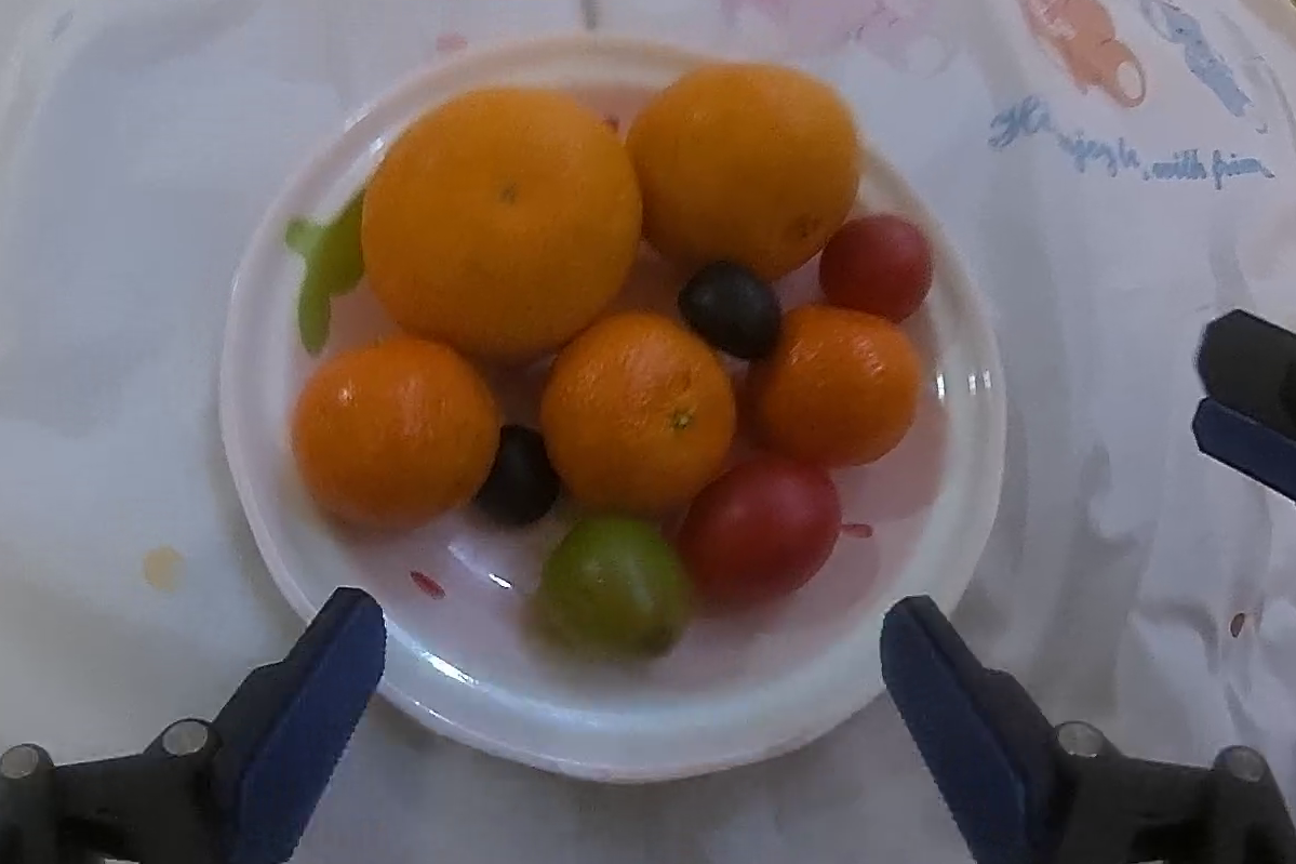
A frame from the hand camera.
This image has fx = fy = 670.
**Should the camera pan left to bring the small red round fruit at (876, 268) to the centre of the shot?**
No.

**Once the picture is rotated 180 degrees, which would have the smaller top-origin y pixel value, the small red round fruit at (876, 268) or the green fruit at (617, 590)?**
The green fruit.

**Someone facing the camera is told to glance toward the small red round fruit at (876, 268). With 12 o'clock straight ahead, should they glance nearer 9 o'clock or 3 o'clock?**
9 o'clock.

